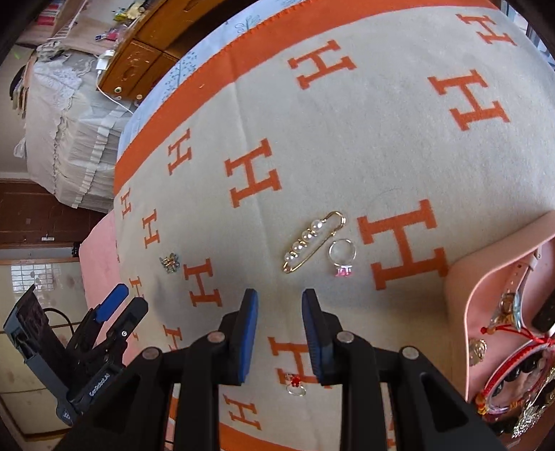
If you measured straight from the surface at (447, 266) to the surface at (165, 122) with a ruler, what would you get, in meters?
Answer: 0.336 m.
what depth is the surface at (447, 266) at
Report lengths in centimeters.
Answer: 9.4 cm.
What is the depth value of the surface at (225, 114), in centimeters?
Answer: 18.6 cm.
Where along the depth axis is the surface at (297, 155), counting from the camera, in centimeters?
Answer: 14.6 cm.
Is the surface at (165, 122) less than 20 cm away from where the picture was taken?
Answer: No.
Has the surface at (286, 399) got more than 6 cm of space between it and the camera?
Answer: Yes.
